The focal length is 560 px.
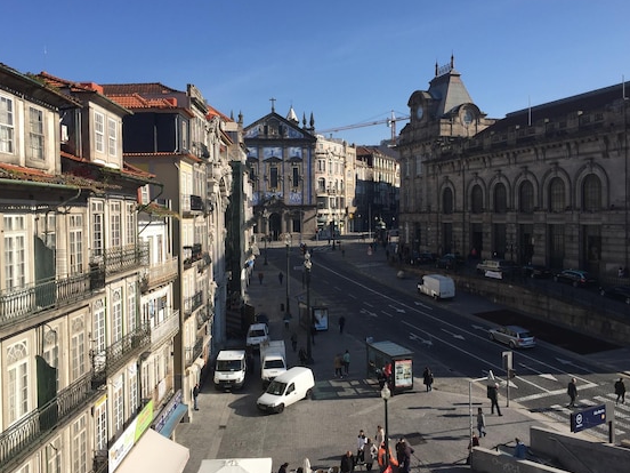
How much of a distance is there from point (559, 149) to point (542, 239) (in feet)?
28.3

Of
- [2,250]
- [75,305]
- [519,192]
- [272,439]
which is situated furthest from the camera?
[519,192]

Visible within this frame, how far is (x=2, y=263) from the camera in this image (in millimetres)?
10698

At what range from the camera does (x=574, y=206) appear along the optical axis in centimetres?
4993

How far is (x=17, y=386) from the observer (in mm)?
11228

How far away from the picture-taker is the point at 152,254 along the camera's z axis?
21.8 meters

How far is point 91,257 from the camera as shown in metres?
15.1

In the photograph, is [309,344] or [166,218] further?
[309,344]

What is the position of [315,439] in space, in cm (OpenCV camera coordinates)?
(2, 824, 2312)

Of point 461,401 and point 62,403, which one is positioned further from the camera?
point 461,401

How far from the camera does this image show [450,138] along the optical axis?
70289 mm

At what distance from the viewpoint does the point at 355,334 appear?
40510mm

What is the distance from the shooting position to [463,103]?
71577 mm

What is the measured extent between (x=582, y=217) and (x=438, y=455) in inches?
1369

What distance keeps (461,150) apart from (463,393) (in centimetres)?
4189

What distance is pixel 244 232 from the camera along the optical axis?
5125cm

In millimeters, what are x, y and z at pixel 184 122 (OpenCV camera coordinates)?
(-5861, -5095, 25208)

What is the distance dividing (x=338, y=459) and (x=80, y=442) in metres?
10.2

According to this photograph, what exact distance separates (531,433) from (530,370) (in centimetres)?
1039

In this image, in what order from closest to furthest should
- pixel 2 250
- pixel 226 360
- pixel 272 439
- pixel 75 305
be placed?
pixel 2 250 → pixel 75 305 → pixel 272 439 → pixel 226 360

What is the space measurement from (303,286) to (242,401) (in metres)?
30.8

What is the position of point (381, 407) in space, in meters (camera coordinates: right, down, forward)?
(3.14, 8.03, 26.71)

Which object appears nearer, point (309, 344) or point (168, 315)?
point (168, 315)
